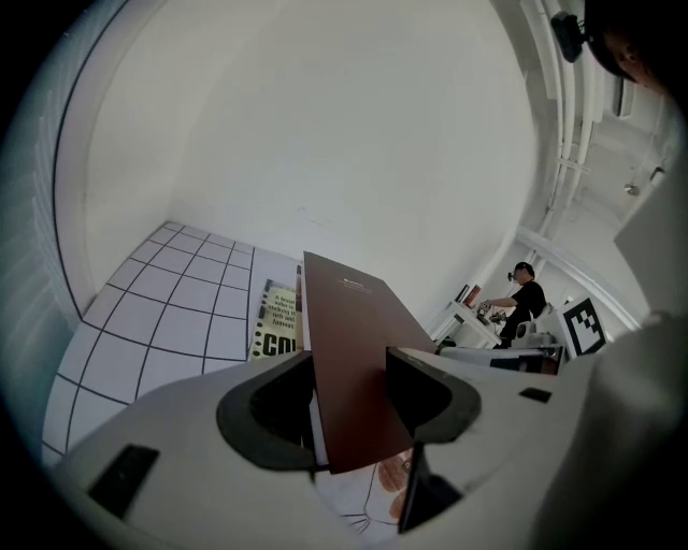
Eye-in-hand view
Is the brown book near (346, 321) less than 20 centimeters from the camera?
yes
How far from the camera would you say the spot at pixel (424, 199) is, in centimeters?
55.3 centimeters
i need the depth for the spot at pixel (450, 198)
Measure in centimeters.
60.8 centimeters
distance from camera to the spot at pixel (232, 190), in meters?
0.302 meters
